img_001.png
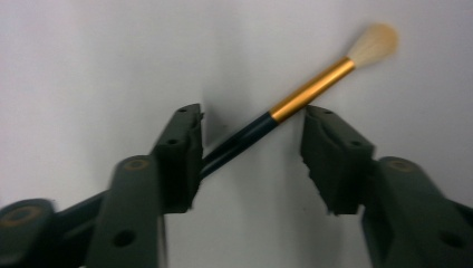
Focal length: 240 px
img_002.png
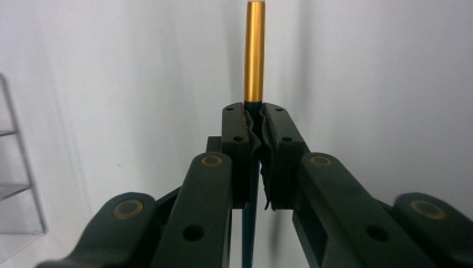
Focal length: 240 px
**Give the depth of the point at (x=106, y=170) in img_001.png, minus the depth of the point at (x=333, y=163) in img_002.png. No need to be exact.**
41 mm.

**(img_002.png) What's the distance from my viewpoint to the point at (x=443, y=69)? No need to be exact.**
121 mm.

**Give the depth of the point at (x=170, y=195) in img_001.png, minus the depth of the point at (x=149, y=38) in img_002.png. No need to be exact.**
-64 mm.

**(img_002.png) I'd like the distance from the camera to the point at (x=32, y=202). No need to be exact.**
181 mm.

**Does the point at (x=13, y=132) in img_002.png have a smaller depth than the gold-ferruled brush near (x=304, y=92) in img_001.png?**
Nope.

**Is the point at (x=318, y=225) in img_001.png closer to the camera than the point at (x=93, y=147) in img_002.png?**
Yep.

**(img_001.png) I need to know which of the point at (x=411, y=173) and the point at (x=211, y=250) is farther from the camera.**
The point at (x=211, y=250).

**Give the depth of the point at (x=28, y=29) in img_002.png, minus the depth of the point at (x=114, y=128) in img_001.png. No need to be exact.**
41 mm.

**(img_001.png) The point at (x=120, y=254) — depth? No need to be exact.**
45 mm.

